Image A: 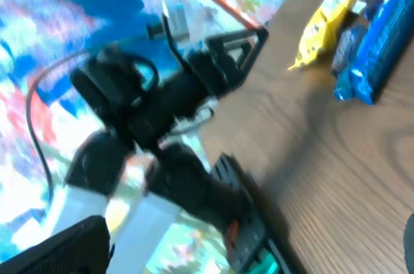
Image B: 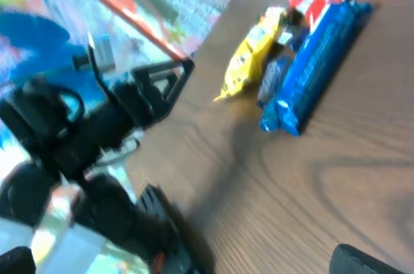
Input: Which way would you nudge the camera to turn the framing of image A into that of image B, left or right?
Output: right
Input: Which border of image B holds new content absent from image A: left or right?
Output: right
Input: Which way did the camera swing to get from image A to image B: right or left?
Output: right
